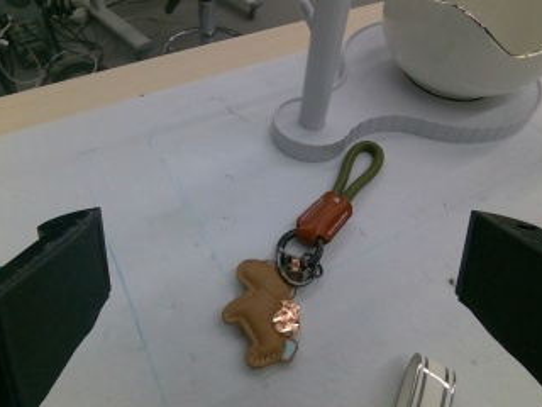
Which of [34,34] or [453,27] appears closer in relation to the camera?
[453,27]

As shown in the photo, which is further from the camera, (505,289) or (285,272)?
(285,272)

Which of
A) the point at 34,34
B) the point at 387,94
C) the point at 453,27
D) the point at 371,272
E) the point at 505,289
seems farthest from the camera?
the point at 34,34

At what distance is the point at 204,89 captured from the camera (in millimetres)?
316

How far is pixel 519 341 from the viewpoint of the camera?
0.081m

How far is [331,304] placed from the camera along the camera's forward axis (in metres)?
0.207

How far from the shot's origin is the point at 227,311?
0.627 feet

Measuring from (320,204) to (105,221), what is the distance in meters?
0.137

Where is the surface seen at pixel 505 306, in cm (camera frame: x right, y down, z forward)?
(5.1, 2.3, 8.4)

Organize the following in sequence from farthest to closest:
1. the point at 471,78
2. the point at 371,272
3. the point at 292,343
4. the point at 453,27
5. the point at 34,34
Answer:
the point at 34,34, the point at 471,78, the point at 453,27, the point at 371,272, the point at 292,343

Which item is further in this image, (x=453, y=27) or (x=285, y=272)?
(x=453, y=27)

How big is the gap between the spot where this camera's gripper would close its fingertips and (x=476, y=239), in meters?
0.053

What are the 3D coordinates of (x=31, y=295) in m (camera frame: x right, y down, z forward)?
(-0.040, 0.015, 0.058)

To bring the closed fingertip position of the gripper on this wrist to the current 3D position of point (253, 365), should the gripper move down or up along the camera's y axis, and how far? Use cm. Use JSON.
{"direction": "down", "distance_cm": 7.2}

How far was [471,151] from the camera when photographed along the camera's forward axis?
0.292 meters

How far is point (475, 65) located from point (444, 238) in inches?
4.71

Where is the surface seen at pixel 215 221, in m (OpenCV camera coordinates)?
(-0.036, 0.012, 0.235)

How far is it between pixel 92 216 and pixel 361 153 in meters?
0.232

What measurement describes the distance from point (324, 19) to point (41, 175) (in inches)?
8.37

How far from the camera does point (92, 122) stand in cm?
28.1

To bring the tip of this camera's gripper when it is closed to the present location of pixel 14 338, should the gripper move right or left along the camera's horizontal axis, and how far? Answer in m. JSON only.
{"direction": "left", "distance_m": 0.041}

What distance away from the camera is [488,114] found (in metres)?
0.300

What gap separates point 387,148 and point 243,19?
64.00 inches

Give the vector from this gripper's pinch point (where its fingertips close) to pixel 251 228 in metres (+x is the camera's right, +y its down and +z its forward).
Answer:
(-0.014, 0.008, 0.120)

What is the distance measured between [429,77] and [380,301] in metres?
0.173

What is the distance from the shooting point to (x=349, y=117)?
284 millimetres

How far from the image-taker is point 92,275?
3.12 inches
